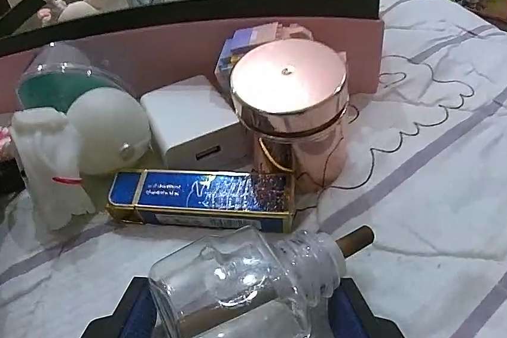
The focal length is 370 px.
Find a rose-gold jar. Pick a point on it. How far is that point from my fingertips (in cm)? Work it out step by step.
Where the fingertips would meet: at (243, 295), depth ≈ 12.9 cm
Rose-gold jar: at (289, 87), depth ≈ 12.7 cm
Forward = object depth - fingertip depth = 12.7 - 12.9 = -0.2 cm
Right of the fingertips ≈ 1.6 cm
Down from the fingertips ≈ -7.4 cm
Straight-line distance = √(forward² + right² + down²) = √((-0.2)² + 1.6² + (-7.4)²) = 7.6 cm
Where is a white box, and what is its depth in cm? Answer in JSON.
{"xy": [195, 130], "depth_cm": 16.2}
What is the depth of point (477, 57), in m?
0.207
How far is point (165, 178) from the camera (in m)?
0.154
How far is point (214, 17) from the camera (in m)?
0.171
